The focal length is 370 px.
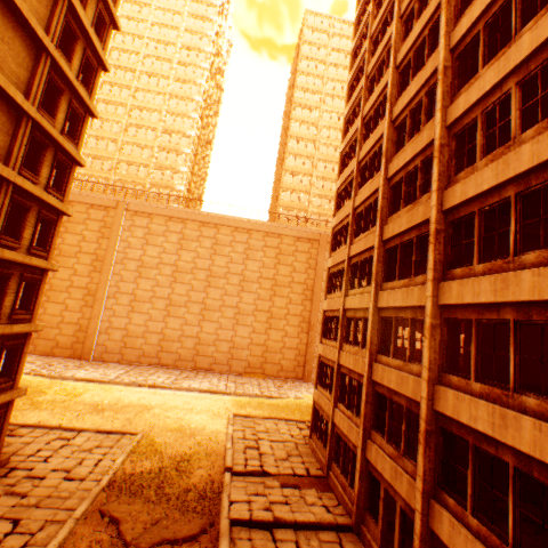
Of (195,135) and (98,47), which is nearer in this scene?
(98,47)

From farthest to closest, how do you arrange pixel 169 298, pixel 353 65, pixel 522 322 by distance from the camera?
pixel 169 298 → pixel 353 65 → pixel 522 322

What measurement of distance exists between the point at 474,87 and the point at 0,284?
1999 cm

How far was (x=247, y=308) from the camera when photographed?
45.3 meters

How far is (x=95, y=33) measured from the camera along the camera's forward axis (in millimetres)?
19819

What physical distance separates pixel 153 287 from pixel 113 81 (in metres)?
34.6

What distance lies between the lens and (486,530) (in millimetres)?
8205

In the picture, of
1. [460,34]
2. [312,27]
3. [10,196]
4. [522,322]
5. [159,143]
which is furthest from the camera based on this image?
[312,27]

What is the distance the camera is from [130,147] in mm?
55329

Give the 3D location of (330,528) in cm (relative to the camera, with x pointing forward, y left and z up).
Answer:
(1504, -230, -986)

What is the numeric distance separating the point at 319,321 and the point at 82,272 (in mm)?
28316

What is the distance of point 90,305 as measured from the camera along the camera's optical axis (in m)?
43.7

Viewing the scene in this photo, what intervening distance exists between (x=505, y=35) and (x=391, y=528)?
18.5 meters

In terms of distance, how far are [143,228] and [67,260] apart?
8854 millimetres

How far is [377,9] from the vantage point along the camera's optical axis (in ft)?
75.2

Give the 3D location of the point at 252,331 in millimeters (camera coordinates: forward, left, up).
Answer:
(45092, 2330, -6713)

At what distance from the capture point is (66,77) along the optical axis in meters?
17.6

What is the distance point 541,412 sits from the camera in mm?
7005

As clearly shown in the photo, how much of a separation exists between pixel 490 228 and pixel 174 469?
19.0 metres

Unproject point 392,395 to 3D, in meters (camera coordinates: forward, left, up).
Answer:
(13.68, -4.45, -4.45)

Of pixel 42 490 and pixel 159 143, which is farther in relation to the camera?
pixel 159 143

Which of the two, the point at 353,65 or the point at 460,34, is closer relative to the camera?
the point at 460,34

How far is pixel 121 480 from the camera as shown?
1863cm
